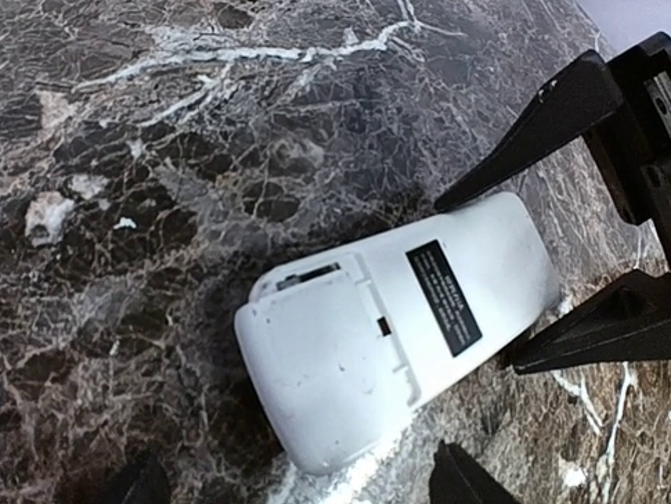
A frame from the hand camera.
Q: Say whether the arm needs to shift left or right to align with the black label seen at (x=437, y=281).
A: right
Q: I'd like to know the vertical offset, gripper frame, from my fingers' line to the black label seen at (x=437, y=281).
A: 0.9cm up
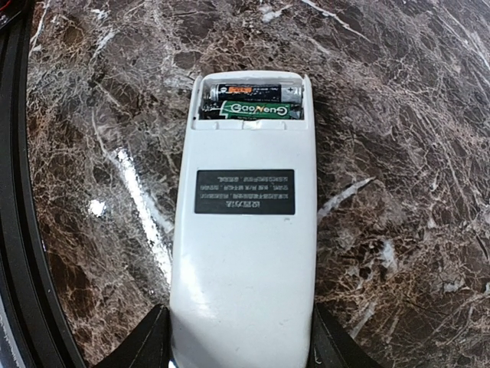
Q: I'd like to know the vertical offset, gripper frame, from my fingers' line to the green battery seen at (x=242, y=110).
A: 6.9cm up
